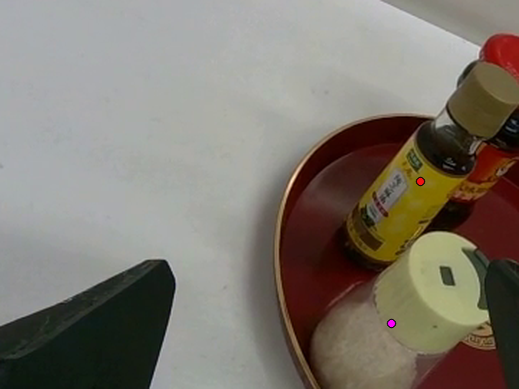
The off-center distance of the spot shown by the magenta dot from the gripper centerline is 2.6 cm right.
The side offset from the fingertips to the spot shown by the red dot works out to 4.5 cm right.
